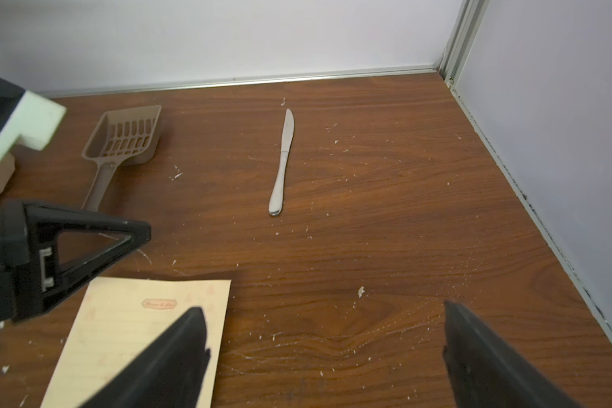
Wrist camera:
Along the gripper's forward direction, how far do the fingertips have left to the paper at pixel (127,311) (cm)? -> about 12.6 cm
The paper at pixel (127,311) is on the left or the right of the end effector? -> left
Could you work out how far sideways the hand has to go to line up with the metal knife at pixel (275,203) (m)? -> left 0.046 m
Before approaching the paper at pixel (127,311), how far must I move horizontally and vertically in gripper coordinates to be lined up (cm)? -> left 18.9 cm and down 16.5 cm
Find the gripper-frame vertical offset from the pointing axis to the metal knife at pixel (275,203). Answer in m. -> down 0.121 m
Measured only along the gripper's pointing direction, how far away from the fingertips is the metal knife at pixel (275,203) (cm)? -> about 24.9 cm
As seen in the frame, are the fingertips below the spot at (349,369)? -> no
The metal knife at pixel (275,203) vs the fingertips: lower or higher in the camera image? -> higher
